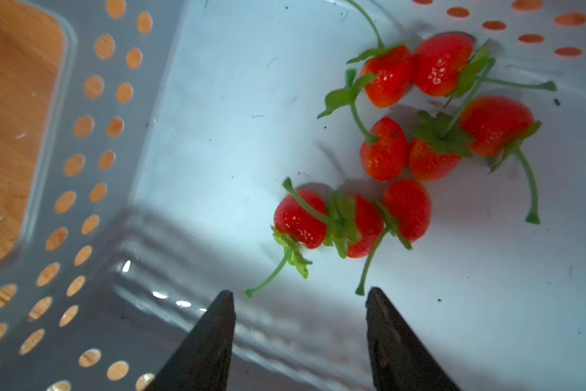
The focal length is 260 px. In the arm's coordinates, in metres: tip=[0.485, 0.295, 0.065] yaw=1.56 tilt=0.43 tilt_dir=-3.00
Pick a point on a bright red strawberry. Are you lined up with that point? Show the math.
Bright red strawberry: at (385, 154)
Spot straight below the gripper: (310, 258)
Gap right in the picture ≈ 0.033 m
Gap up in the picture ≈ 0.051 m
Picture right, in the arm's axes = (cos(yaw), sin(yaw)) = (cos(1.56), sin(1.56)) = (0.011, 1.000)
Picture up, in the arm's axes = (-sin(yaw), cos(yaw)) = (-1.000, 0.011)
Move = gap right × picture right + gap up × picture up = 0.033 × (0.011, 1.000) + 0.051 × (-1.000, 0.011) = (-0.051, 0.034) m
Goal = tip + move = (0.485, 0.295) + (-0.051, 0.034) = (0.434, 0.329) m
Distance to move = √((-0.051)² + 0.034²) = 0.061 m
Lined up (within 0.02 m)? 0.061 ≥ 0.02, so no
